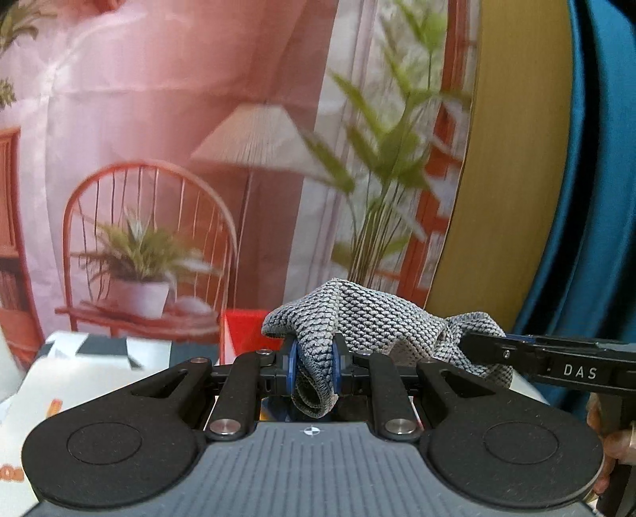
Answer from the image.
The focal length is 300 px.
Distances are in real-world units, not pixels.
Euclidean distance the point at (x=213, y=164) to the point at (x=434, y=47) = 564 mm
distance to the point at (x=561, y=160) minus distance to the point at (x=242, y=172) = 89 mm
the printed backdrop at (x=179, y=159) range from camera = 467 mm
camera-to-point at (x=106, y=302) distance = 518 mm
